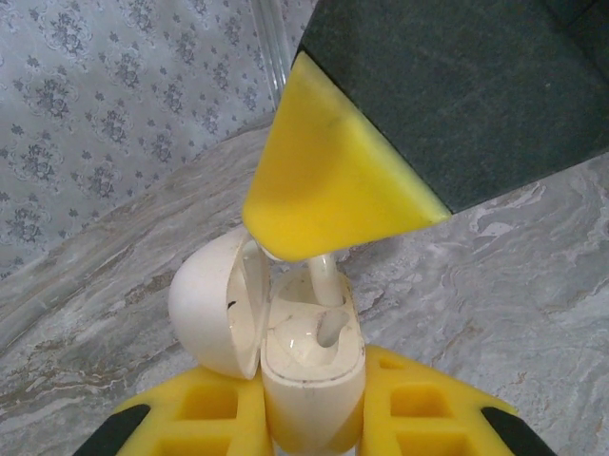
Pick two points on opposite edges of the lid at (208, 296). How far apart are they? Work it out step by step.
Physical size ≈ 2.2 cm
Edges: (169, 289), (269, 307)
Size in pixels = √((269 - 169)² + (307 - 289)²) = 102 px
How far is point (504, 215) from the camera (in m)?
0.40
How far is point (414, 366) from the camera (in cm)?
7.5
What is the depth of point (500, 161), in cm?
5.7
